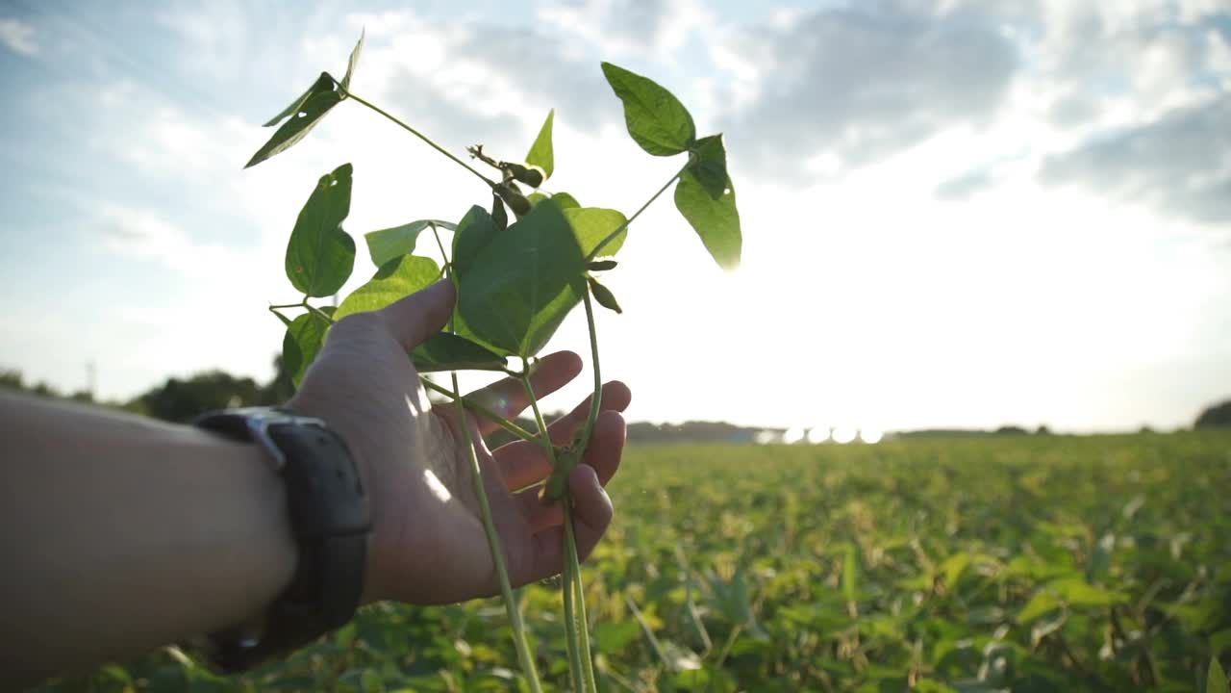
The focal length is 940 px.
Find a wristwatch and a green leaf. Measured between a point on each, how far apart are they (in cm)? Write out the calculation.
Wristwatch: at (314, 531), depth ≈ 26.7 cm
Green leaf: at (522, 283), depth ≈ 28.3 cm
Offset in the image plane ≈ 9.2 cm
Depth offset = 28.3 - 26.7 = 1.6 cm
Straight-line distance = sqrt(offset in the image plane^2 + depth offset^2) = sqrt(9.2^2 + 1.6^2) = 9.3 cm
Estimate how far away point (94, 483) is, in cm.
24.0
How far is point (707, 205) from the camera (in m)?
0.327
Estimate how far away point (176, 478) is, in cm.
25.5
